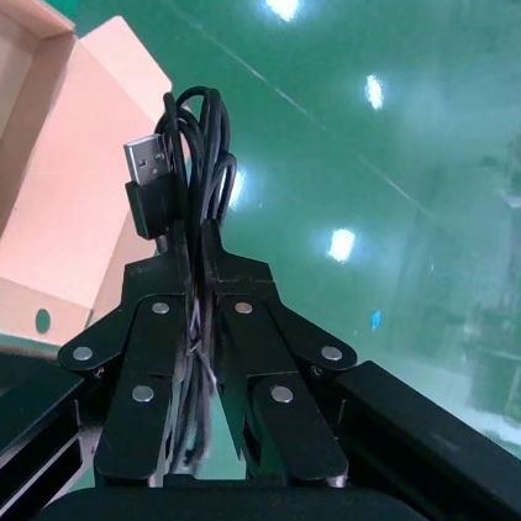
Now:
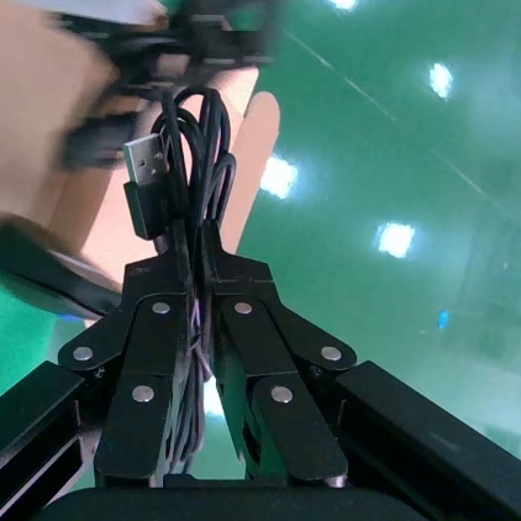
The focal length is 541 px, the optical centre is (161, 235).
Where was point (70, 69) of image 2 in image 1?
out of view
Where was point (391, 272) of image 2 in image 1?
[325, 275]
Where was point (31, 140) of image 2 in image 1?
out of view
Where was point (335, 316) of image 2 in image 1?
hidden
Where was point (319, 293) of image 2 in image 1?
hidden
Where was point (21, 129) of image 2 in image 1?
out of view
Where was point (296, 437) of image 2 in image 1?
on the gripper
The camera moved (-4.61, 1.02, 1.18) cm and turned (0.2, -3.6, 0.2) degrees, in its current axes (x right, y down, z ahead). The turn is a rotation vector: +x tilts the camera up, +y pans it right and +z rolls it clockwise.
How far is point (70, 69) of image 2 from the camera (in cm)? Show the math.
Match in image 1: out of view, so can't triangulate
Depth by eye: about 46.5 cm
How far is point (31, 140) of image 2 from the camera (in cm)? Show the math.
Match in image 1: out of view, so can't triangulate
Depth by eye: about 45.2 cm
